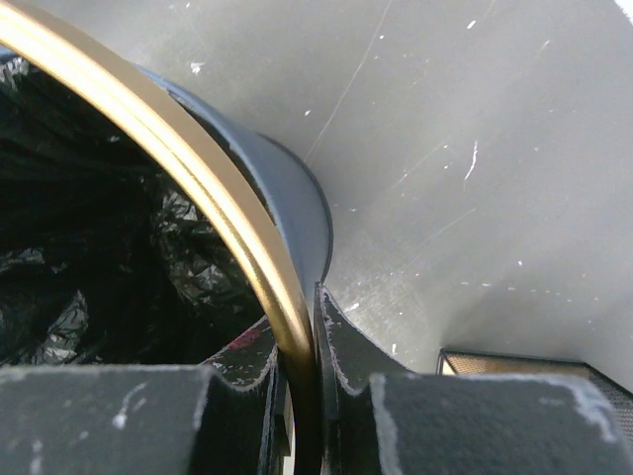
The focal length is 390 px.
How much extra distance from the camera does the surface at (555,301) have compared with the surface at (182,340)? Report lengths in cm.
~8.7 centimeters.
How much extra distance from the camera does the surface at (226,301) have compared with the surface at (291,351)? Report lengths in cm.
~28.2 centimeters.
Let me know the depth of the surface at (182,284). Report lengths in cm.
~37.3 centimeters.
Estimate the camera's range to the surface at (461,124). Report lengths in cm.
~40.1 centimeters.
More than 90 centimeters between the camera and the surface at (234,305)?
No.
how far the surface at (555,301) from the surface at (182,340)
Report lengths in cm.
~38.3 centimeters.
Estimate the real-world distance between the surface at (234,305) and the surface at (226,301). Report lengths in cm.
~1.2 centimeters.
